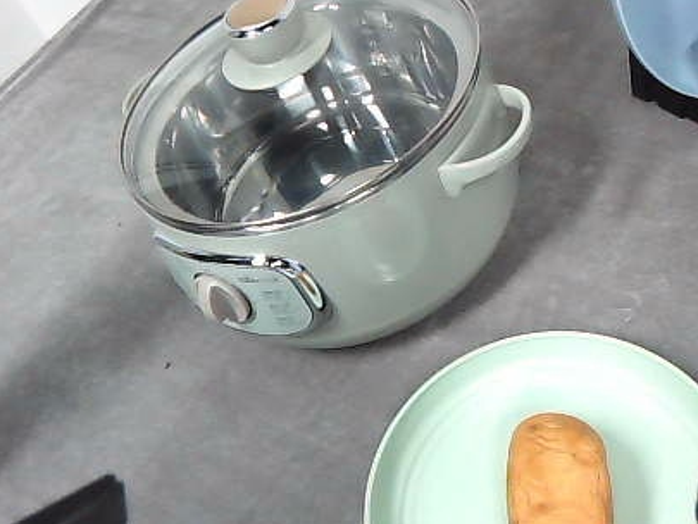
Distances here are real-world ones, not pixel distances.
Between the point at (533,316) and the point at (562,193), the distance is 11 cm.
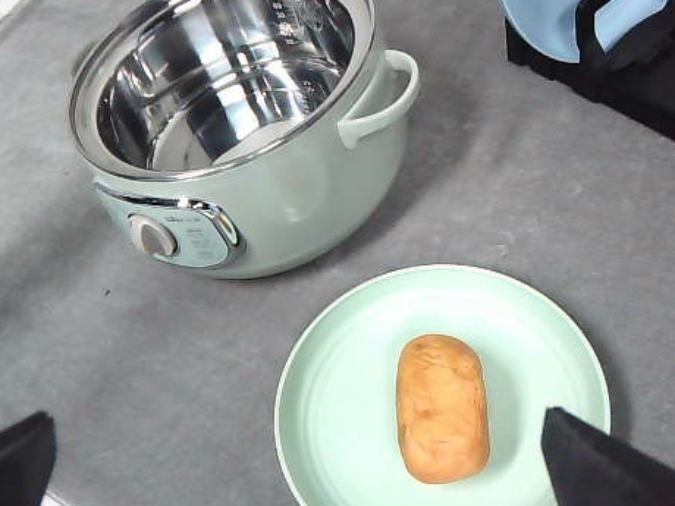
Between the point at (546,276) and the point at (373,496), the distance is 19 cm.
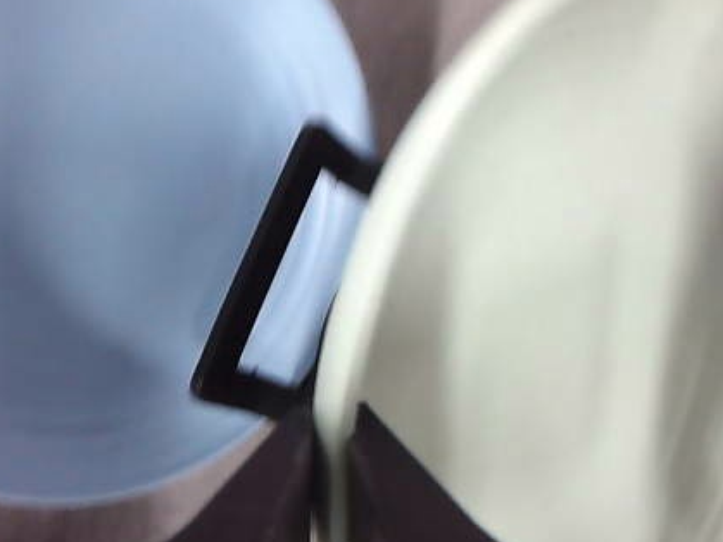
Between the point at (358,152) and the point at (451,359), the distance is 16 cm.
